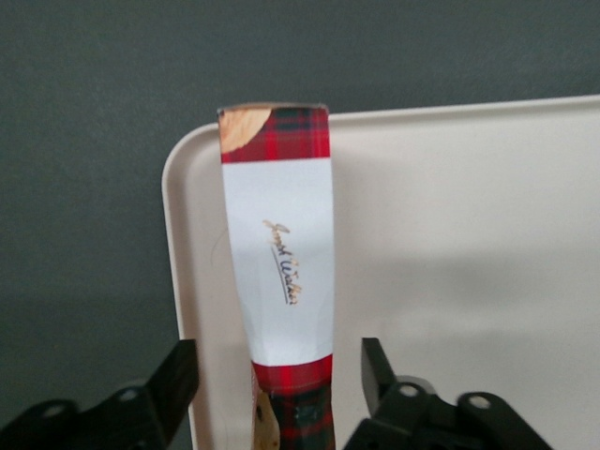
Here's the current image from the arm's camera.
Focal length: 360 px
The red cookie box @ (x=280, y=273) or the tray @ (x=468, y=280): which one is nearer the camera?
the red cookie box
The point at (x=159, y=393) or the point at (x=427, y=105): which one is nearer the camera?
the point at (x=159, y=393)
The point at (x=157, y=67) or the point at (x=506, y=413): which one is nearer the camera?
the point at (x=506, y=413)
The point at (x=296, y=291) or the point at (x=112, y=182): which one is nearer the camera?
the point at (x=296, y=291)
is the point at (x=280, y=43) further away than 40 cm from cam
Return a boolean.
false
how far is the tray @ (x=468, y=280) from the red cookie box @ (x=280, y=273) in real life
14.4 cm
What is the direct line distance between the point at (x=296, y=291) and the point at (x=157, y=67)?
15.8 cm
